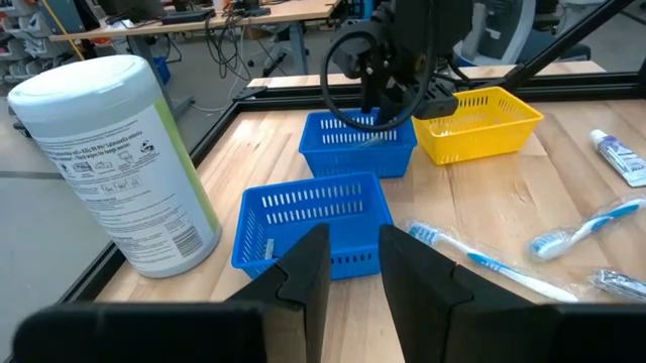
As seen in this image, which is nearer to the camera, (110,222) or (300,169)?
(110,222)

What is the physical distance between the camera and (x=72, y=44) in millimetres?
2115

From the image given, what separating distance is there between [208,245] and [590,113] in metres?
0.611

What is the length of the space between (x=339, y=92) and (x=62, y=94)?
1.632ft

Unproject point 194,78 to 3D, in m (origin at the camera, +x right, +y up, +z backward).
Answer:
(-1.408, 1.143, -3.486)

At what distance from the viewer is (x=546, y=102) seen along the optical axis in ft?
1.853

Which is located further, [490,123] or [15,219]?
[15,219]

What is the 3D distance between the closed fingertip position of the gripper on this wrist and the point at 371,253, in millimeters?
198

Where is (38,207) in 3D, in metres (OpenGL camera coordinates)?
(-1.817, -0.143, -2.047)

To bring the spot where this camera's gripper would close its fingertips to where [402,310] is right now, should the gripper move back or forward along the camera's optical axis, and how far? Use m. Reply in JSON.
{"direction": "back", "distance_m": 0.027}

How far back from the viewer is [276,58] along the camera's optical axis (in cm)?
342.9

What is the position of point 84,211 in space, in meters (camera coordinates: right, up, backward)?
(-1.460, -0.161, -1.957)

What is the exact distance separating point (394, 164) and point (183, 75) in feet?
12.448

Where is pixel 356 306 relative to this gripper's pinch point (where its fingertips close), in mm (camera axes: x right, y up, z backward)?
(19, -96, -200)

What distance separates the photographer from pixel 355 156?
0.424m

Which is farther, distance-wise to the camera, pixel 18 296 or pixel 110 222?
pixel 18 296

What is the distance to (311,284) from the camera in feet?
0.223

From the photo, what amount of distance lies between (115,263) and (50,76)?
0.695 ft

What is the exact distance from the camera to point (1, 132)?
9.795 ft

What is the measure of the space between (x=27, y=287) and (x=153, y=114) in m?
1.868

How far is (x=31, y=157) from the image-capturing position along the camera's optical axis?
2581 mm

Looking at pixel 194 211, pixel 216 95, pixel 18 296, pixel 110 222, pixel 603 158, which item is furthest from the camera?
pixel 216 95

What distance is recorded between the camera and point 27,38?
221.9 cm

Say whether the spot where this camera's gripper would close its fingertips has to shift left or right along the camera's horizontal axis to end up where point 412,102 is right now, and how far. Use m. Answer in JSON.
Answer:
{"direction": "right", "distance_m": 0.077}

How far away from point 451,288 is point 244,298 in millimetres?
40

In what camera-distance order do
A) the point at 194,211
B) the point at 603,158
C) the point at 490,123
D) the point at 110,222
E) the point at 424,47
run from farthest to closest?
1. the point at 490,123
2. the point at 603,158
3. the point at 194,211
4. the point at 110,222
5. the point at 424,47

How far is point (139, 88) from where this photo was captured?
0.882 ft
